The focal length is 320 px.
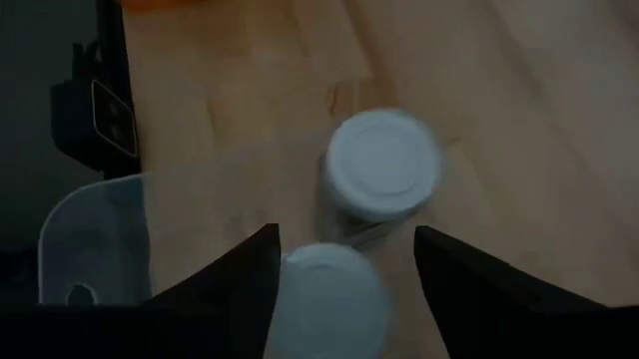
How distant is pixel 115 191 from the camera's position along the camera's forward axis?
8.88 inches

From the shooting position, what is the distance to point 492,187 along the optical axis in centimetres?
24.3

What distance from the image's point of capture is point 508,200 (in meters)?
0.240

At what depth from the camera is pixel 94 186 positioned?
21.5 cm

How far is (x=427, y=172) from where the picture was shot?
0.413ft

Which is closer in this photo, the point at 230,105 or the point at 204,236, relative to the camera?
the point at 204,236

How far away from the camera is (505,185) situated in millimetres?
244

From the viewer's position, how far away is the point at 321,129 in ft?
0.838

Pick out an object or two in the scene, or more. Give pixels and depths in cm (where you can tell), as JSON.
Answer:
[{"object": "clear tray", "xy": [85, 224]}, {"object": "white-lidded jar", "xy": [384, 165], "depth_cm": 12.6}]

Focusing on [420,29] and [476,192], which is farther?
[420,29]

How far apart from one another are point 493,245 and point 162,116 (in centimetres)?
26.9

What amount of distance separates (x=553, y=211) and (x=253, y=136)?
0.233 metres

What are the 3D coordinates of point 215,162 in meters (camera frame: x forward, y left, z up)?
(0.244, 0.080, 0.014)

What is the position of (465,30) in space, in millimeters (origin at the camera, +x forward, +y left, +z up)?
(292, -131, 137)

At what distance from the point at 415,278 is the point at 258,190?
0.127 meters

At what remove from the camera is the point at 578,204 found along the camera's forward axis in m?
0.240

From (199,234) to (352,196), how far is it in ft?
0.477

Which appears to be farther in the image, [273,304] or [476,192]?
[476,192]
